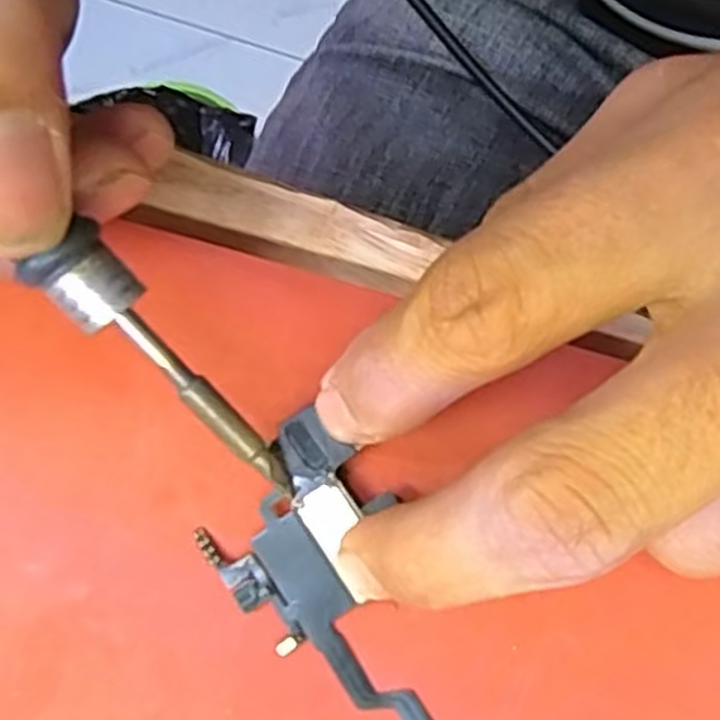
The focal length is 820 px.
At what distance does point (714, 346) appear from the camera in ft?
0.294

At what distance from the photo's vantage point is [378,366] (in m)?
0.125

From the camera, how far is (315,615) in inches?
5.66

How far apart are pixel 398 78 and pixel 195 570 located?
23.8 cm

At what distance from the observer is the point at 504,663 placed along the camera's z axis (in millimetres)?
135

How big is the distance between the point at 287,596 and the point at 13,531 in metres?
0.053

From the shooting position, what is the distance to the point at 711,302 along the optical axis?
0.315 feet

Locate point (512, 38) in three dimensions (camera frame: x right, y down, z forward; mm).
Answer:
(62, -129, 335)

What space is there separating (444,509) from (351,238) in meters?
0.082

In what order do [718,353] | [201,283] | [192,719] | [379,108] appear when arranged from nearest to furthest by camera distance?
[718,353], [192,719], [201,283], [379,108]

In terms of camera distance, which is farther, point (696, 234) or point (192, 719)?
point (192, 719)

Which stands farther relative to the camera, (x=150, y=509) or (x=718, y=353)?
(x=150, y=509)

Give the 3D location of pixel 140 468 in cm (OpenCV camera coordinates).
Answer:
(-4.0, 2.0, 16.0)

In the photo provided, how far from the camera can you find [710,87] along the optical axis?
3.66 inches

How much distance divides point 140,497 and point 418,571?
0.066 m

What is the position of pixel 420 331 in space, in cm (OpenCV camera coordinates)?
(0.9, -0.4, 11.6)

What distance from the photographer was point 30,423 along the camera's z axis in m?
0.167

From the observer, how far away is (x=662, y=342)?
9.9cm

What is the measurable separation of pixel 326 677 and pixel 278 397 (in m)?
0.051

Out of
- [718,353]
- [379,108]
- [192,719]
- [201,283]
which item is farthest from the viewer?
[379,108]

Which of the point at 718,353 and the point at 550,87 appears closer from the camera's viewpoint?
the point at 718,353

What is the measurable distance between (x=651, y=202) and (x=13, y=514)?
0.416ft

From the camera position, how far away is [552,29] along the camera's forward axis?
1.074 feet
